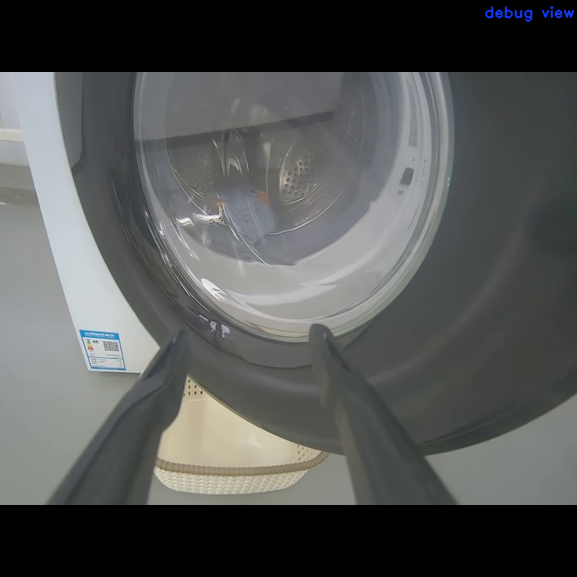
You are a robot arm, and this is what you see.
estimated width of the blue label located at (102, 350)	6.9 centimetres
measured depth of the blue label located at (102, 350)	52.6 centimetres
